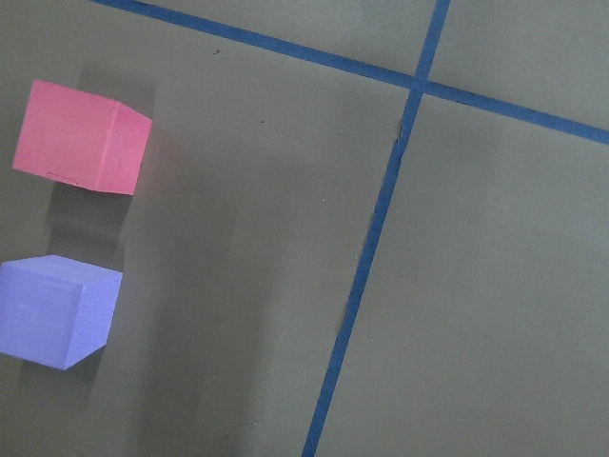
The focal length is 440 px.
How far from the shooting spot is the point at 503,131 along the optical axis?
33.9 cm

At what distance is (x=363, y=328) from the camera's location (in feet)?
1.139

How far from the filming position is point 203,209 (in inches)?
13.77

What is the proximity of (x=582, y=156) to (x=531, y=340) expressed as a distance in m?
0.147

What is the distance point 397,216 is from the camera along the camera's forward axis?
1.128 ft

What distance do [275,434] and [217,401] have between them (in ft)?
0.175

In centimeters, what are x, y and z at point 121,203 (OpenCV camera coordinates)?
(-14.8, -1.9, 35.3)

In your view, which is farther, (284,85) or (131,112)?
(284,85)

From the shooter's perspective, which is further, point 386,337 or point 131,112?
point 386,337

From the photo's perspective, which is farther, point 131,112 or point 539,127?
point 539,127

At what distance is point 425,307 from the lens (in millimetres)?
345

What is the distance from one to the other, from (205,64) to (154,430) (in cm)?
29.6

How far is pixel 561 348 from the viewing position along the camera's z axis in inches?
13.46

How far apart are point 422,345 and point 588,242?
0.150 metres

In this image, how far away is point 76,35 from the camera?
1.150ft

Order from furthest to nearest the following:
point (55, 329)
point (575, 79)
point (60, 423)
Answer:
1. point (60, 423)
2. point (575, 79)
3. point (55, 329)

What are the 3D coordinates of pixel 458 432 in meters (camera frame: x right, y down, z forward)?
(0.120, 0.162, 0.346)

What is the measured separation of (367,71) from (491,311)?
210 millimetres

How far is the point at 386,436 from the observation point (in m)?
0.349

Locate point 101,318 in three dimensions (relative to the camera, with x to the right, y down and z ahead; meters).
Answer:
(-0.156, 0.070, 0.335)

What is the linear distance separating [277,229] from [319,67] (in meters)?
0.131

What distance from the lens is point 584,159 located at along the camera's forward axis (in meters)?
0.337

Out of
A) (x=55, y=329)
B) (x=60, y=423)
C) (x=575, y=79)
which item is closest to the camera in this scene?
(x=55, y=329)
